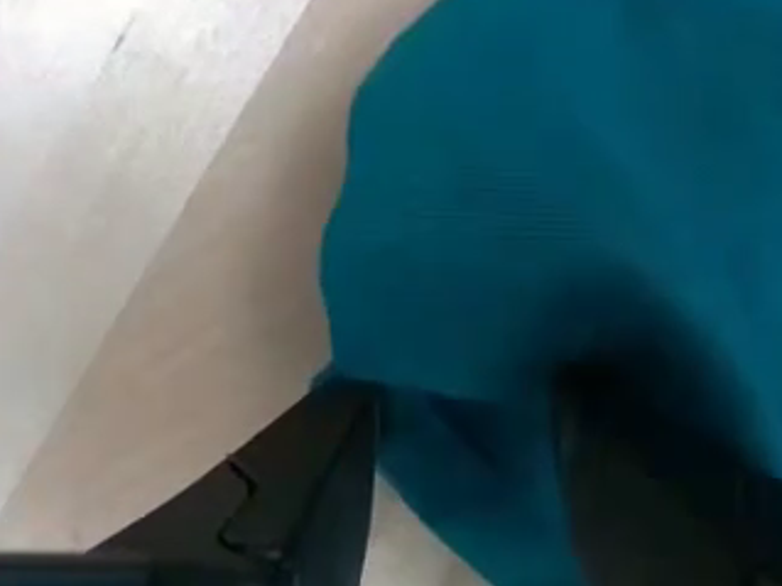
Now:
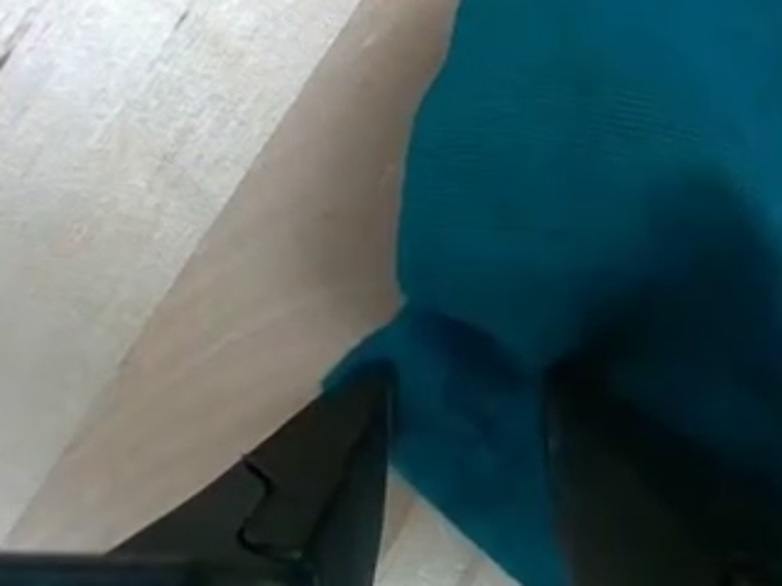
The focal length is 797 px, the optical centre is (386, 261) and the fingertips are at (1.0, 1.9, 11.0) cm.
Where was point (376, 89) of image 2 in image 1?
[324, 98]
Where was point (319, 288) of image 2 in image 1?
[273, 304]
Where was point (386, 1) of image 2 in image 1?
[331, 8]
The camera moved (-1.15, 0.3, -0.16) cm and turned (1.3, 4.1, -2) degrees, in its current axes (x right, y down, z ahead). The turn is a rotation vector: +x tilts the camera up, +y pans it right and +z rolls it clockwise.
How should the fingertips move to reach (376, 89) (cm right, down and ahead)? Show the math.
In image 1: (324, 98)
Lens distortion: small
Corrected for the turn = (324, 98) rotated by (-1.3, -4.1, 2) degrees = (272, 112)
Parallax in x = 272 - 376 = -104 px
Pixels from centre = 272 - 386 = -114 px
Depth = (focal length · move right - pixels from centre · move ahead) / parallax = (797 · (-1.15) - (-114) · (-0.16)) / (-104) = (-916.55 - 18.24) / (-104) = -934.79 / (-104) = 9.0 cm
Right of the camera = (x - centre x) · depth / focal length = (376 - 386) · 9.0 / 797 = -0.1 cm
Down from the camera = (y - centre y) · depth / focal length = (89 - 261) · 9.0 / 797 = -1.9 cm
From the fingertips = (right, down, depth) - fingertips = (-0.1, -1.9, 9.0) - (1.0, 1.9, 11.0) = (-1.1, -3.8, -2.0) cm
Between the fingers? no
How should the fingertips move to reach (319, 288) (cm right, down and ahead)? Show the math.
In image 1: (273, 304)
Lens distortion: small
Corrected for the turn = (273, 304) rotated by (-1.3, -4.1, 2) degrees = (212, 318)
Parallax in x = 212 - 319 = -107 px
Pixels from centre = 212 - 386 = -174 px
Depth = (focal length · move right - pixels from centre · move ahead) / parallax = (797 · (-1.15) - (-174) · (-0.16)) / (-107) = (-916.55 - 27.84) / (-107) = -944.39 / (-107) = 8.8 cm
Right of the camera = (x - centre x) · depth / focal length = (319 - 386) · 8.8 / 797 = -0.7 cm
Down from the camera = (y - centre y) · depth / focal length = (288 - 261) · 8.8 / 797 = 0.3 cm
From the fingertips = (right, down, depth) - fingertips = (-0.7, 0.3, 8.8) - (1.0, 1.9, 11.0) = (-1.7, -1.6, -2.2) cm
Between the fingers? no
